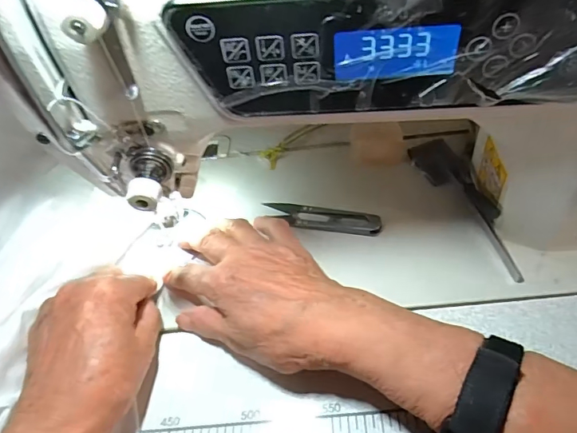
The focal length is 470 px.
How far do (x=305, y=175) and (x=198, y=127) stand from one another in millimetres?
173

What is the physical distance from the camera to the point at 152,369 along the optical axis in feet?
1.027

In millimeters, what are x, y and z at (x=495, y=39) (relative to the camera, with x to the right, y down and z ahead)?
(94, -80, 207)

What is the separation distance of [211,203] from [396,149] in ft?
0.547

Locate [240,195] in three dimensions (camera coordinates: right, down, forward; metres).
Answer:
(-0.041, -0.018, 0.408)

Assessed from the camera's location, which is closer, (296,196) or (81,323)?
(81,323)

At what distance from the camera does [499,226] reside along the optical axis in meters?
0.339

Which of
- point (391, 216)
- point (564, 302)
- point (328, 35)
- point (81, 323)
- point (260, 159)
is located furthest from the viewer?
point (260, 159)

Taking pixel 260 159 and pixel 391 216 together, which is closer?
pixel 391 216

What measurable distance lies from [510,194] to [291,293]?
0.549 ft

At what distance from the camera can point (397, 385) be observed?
244 millimetres

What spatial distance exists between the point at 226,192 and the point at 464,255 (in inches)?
8.04

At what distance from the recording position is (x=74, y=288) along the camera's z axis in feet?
0.917

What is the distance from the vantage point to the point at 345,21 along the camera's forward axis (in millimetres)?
203

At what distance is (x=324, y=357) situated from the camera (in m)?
0.262

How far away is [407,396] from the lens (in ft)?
0.795

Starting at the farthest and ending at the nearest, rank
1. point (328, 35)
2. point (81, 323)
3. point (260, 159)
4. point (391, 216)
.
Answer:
point (260, 159) > point (391, 216) > point (81, 323) > point (328, 35)

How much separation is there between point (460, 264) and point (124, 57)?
0.265 meters

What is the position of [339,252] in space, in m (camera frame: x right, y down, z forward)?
(0.040, 0.028, 0.363)

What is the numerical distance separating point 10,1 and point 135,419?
23.5 cm

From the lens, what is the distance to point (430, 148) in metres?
0.406

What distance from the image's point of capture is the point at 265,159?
42.9 centimetres

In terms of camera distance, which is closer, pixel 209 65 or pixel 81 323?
pixel 209 65
